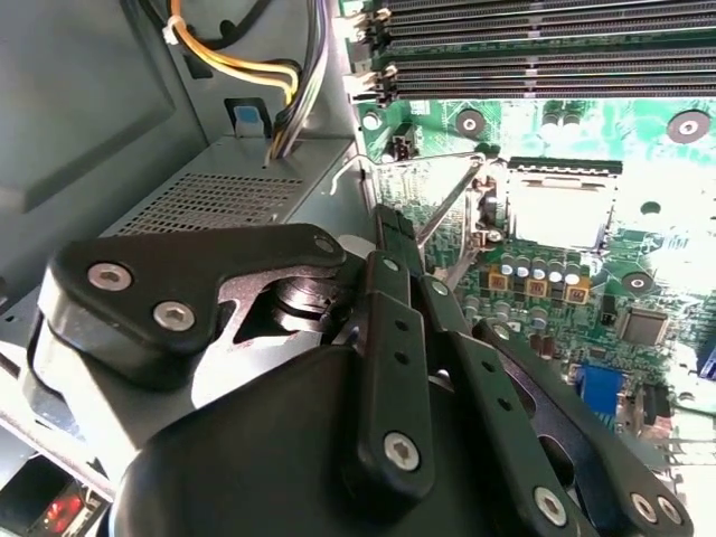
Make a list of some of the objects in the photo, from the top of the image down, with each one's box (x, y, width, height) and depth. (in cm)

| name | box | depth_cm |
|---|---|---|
| yellow cable | [170, 0, 129, 103] | 14.7 |
| black RAM slot | [384, 12, 332, 42] | 12.8 |
| black RAM slot | [395, 57, 321, 27] | 17.4 |
| green motherboard | [356, 94, 360, 291] | 20.7 |
| silver capacitor | [500, 254, 16, 22] | 21.4 |
| silver capacitor | [516, 256, 14, 21] | 21.2 |
| silver capacitor | [531, 258, 17, 23] | 20.8 |
| silver capacitor | [548, 260, 17, 23] | 20.7 |
| silver capacitor | [564, 263, 17, 22] | 20.2 |
| silver capacitor | [464, 296, 16, 27] | 24.4 |
| silver capacitor | [494, 301, 17, 21] | 23.9 |
| silver capacitor | [529, 308, 19, 22] | 23.0 |

